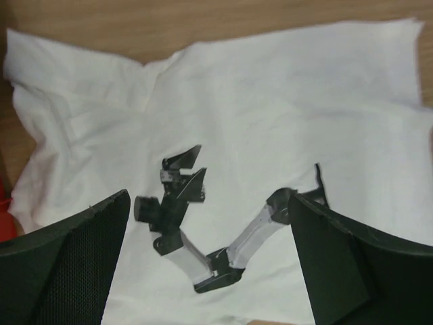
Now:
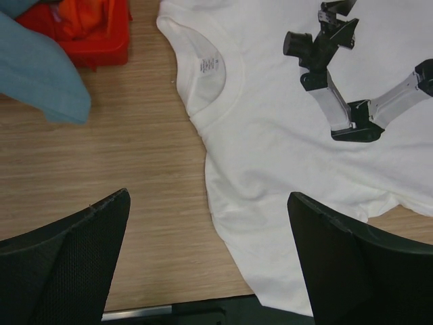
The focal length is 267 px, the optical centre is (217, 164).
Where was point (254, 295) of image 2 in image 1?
out of view
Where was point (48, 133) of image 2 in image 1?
out of view
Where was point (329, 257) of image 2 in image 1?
on the gripper
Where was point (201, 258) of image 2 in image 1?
out of view
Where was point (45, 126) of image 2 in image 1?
out of view
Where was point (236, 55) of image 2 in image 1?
hidden
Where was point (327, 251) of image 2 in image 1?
on the gripper
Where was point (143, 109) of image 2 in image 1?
hidden
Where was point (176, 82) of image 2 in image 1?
hidden
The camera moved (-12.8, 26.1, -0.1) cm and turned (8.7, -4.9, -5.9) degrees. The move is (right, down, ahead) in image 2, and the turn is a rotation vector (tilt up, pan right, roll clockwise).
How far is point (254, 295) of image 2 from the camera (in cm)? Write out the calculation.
In image 1: out of view, so can't triangulate
Estimated depth ≈ 36.1 cm
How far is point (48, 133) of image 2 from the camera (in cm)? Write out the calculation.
In image 1: out of view, so can't triangulate
Estimated depth ≈ 34.7 cm
